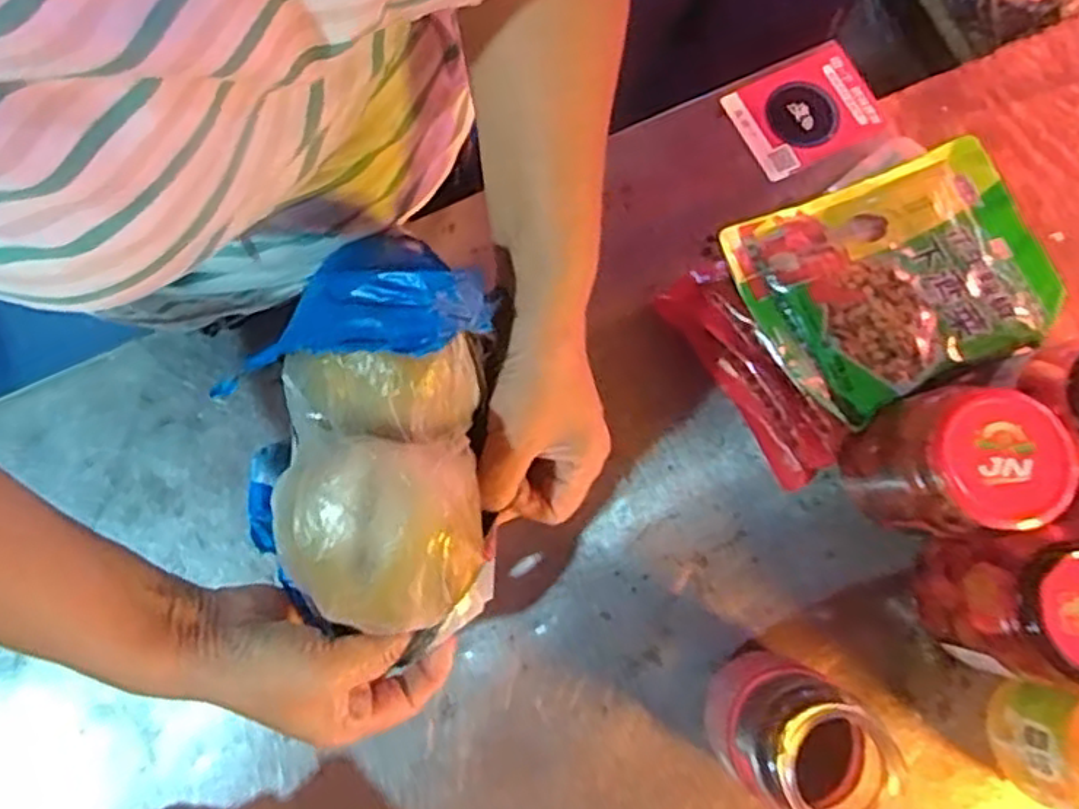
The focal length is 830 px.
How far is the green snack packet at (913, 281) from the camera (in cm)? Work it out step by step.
Opposite edges: (762, 342), (1025, 222)
Actual size ≈ 18.6 cm
Size in pixels = √((1025 − 762)² + (342 − 222)²) = 289 px
Depth = focal length × actual size ÷ size in pixels = 830 × 18.6 ÷ 289 = 53.4 cm
